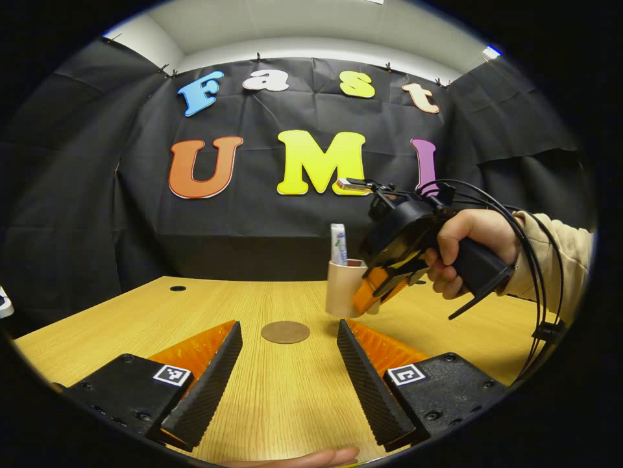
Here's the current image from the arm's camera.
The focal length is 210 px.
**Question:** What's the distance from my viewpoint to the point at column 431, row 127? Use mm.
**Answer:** About 766 millimeters from the camera.

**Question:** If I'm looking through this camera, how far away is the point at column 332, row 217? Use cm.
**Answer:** That's 73.1 centimeters.

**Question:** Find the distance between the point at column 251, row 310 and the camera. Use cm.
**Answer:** Looks like 43.5 centimeters.

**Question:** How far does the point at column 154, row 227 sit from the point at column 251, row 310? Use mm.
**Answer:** Straight line: 504 millimeters.

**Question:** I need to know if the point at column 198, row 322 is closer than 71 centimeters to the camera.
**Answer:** Yes

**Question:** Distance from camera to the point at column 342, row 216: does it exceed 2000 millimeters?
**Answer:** No

